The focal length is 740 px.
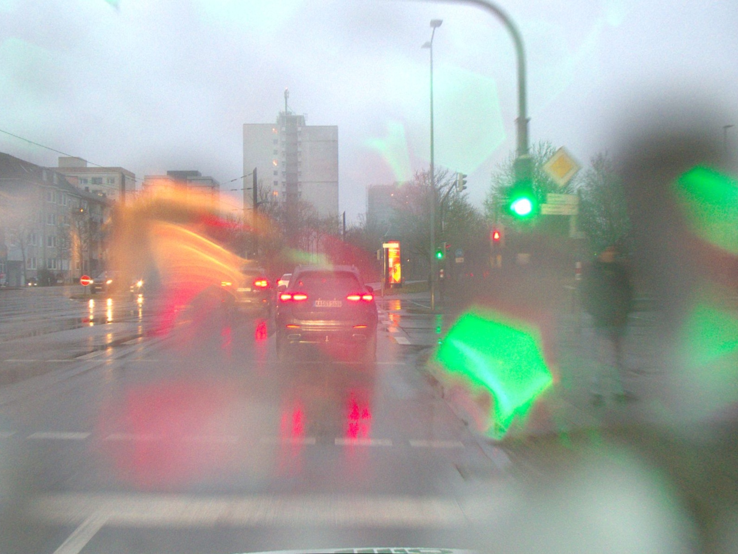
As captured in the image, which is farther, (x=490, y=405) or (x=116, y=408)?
(x=490, y=405)

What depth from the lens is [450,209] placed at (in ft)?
35.9

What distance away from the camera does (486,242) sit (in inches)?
435

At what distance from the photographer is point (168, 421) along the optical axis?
24.2 ft

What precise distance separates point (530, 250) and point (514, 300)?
0.73 meters

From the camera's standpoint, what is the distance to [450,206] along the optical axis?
35.9 ft

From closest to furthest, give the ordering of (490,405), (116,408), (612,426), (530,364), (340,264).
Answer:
1. (612,426)
2. (116,408)
3. (490,405)
4. (530,364)
5. (340,264)

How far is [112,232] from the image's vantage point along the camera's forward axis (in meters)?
45.4

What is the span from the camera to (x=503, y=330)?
10.9 metres

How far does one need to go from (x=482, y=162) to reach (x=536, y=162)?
0.76 metres

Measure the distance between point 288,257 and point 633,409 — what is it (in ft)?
20.7

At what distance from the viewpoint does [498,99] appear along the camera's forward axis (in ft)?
35.5

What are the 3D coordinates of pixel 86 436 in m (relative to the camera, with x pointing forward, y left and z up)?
(6.90, 2.63, -1.42)

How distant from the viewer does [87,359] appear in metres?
44.6

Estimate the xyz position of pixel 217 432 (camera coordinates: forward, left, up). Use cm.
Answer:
(707, 144, -141)

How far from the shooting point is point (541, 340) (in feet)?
35.5

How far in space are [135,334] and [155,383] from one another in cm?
3723

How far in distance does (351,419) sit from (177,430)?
18.7ft

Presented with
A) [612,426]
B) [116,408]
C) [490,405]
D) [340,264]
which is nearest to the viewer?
[612,426]

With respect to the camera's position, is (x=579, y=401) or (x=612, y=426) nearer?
(x=612, y=426)

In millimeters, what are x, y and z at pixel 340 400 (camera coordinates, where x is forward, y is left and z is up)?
(12523, 483, -1979)

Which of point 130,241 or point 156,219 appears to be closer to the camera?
point 130,241

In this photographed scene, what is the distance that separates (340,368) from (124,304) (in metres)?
36.1
